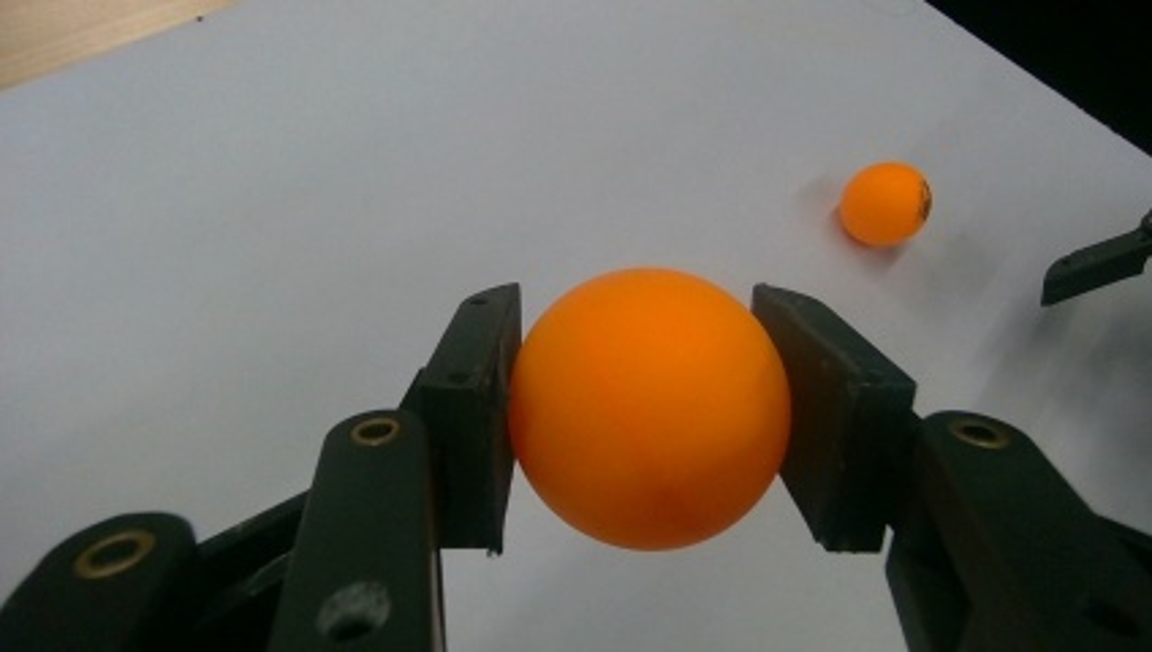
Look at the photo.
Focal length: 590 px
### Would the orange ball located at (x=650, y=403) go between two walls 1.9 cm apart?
No

